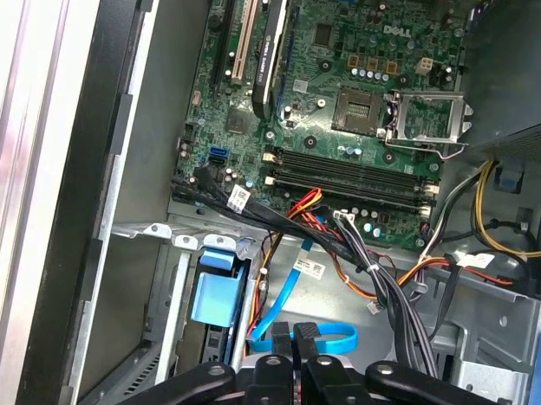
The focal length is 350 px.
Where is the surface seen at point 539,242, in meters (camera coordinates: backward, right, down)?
(-0.321, 0.255, 0.038)

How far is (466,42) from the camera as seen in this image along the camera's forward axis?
32.7 centimetres

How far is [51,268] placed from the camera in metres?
0.168

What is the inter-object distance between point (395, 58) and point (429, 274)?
20.3 centimetres

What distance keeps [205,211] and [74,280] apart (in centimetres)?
17.5

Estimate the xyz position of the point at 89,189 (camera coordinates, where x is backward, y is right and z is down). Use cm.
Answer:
(-17.0, -9.0, -0.7)

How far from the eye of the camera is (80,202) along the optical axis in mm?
169

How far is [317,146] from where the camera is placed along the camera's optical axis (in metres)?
0.326

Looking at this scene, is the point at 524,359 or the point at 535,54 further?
the point at 535,54

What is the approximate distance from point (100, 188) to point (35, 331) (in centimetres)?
7.7

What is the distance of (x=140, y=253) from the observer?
11.31 inches

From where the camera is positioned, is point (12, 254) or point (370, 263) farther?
point (12, 254)

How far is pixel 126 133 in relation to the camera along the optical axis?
0.176 meters

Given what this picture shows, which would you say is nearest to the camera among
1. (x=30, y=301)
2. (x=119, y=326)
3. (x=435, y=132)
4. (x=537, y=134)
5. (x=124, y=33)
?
(x=124, y=33)

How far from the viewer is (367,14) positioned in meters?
0.330

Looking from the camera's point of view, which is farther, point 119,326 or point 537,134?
point 119,326

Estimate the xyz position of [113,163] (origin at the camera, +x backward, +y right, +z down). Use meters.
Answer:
(-0.175, -0.080, -0.020)

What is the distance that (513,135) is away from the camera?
23.9 cm

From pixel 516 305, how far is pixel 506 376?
39mm

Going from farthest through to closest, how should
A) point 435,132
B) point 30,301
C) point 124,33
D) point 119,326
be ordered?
point 30,301 → point 435,132 → point 119,326 → point 124,33

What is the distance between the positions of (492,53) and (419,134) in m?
0.085

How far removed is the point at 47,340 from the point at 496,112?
33.0 cm

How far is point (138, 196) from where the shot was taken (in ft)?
0.825
